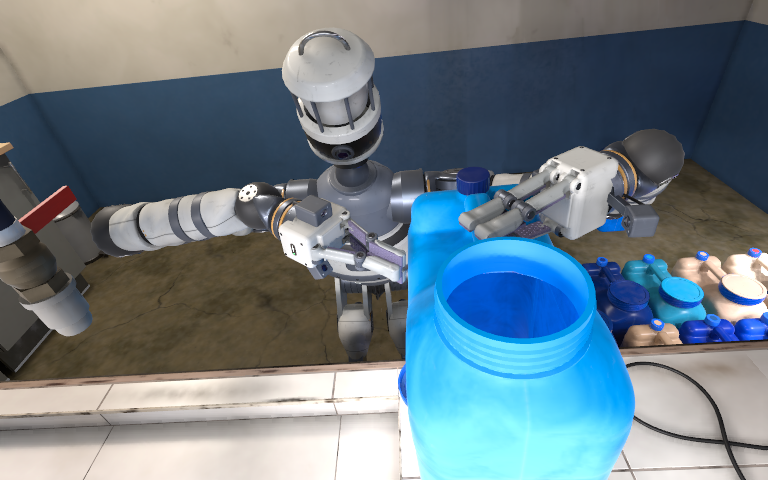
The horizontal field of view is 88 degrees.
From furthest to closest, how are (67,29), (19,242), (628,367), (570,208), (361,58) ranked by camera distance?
1. (67,29)
2. (628,367)
3. (361,58)
4. (570,208)
5. (19,242)

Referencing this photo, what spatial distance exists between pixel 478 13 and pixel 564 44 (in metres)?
0.578

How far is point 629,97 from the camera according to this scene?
2648 mm

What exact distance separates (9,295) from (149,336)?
623 millimetres

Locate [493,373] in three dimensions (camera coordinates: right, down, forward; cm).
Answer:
(7.5, 9.1, 27.2)

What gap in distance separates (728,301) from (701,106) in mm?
1928

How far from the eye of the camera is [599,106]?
268.5cm

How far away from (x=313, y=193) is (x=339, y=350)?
116.7 cm

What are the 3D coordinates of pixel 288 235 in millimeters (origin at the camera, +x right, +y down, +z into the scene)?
(-118, -6, 493)

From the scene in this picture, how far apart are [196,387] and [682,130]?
334.2 cm

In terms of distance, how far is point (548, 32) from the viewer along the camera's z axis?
95.31 inches

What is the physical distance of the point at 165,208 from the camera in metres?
0.581

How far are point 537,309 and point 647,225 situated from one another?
218 millimetres

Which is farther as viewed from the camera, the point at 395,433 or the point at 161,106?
the point at 161,106

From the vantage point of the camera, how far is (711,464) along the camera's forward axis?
0.566 metres

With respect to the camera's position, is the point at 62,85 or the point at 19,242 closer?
the point at 19,242

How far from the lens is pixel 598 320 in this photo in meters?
0.323

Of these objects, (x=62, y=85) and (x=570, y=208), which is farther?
(x=62, y=85)

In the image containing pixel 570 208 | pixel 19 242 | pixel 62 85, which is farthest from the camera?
pixel 62 85

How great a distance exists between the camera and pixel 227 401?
722mm

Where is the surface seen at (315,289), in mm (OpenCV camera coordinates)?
(-376, 272, 2183)

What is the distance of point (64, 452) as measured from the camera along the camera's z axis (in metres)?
0.727

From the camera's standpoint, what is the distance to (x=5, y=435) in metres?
0.766
